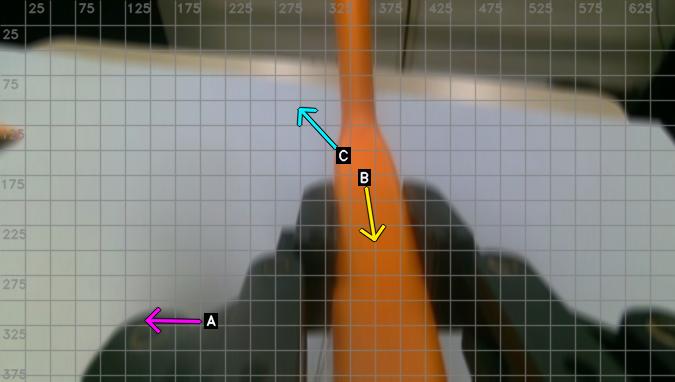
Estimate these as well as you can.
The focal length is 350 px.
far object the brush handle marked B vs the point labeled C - The point labeled C
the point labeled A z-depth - 61 millimeters
